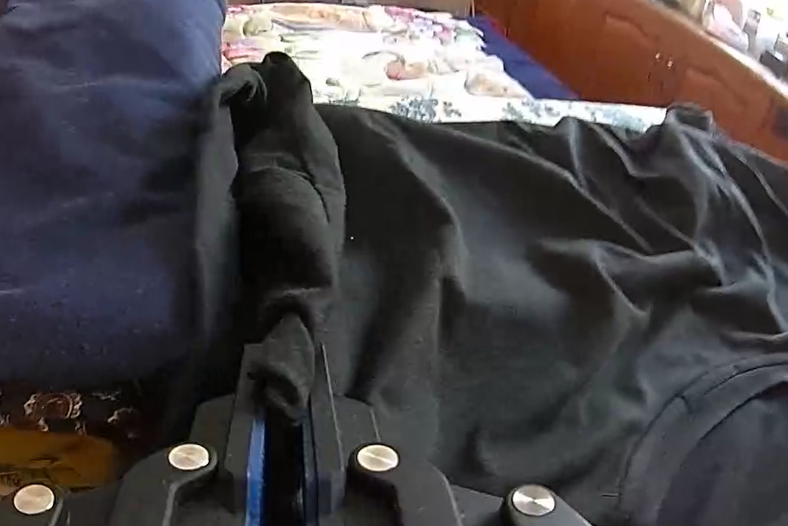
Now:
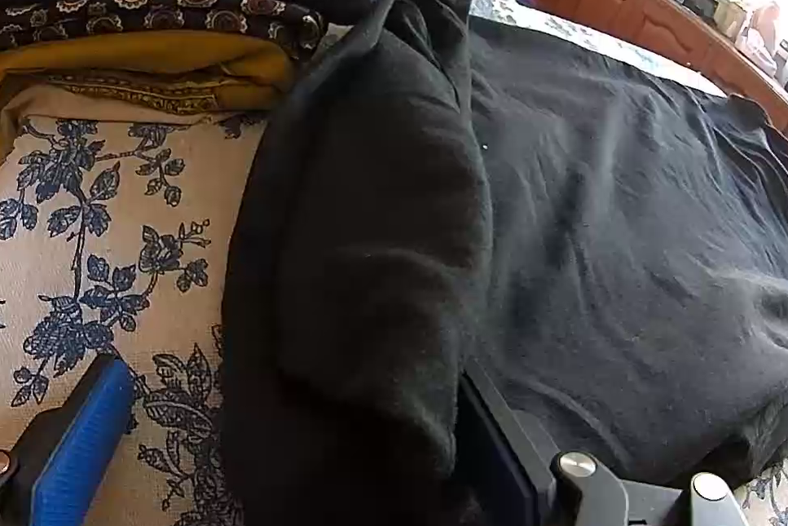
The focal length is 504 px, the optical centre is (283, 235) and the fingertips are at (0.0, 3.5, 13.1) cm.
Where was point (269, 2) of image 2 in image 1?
[59, 400]
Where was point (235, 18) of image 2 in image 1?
[29, 419]
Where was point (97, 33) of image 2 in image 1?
out of view
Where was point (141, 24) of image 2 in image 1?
out of view
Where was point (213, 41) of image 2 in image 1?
[18, 438]
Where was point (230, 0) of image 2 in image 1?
[13, 405]
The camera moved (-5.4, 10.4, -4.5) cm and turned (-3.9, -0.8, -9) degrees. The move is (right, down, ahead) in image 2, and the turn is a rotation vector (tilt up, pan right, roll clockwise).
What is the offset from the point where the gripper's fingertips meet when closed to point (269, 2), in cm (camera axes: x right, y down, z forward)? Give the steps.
In image 1: (59, 400)
Lens distortion: too large to triangulate
Estimated depth ~ 15.9 cm
Right of the camera ~ -0.5 cm
Down from the camera ~ -8.0 cm
From the fingertips = (right, down, depth) - fingertips = (-0.5, -8.0, 15.9) - (0.0, 3.5, 13.1) = (-0.5, -11.5, 2.8) cm
Between the fingers? no
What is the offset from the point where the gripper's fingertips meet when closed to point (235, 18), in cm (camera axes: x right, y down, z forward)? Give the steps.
In image 1: (29, 419)
Lens distortion: too large to triangulate
Estimated depth ~ 16.1 cm
Right of the camera ~ -1.6 cm
Down from the camera ~ -7.4 cm
From the fingertips = (right, down, depth) - fingertips = (-1.6, -7.4, 16.1) - (0.0, 3.5, 13.1) = (-1.6, -10.9, 3.0) cm
Between the fingers? no
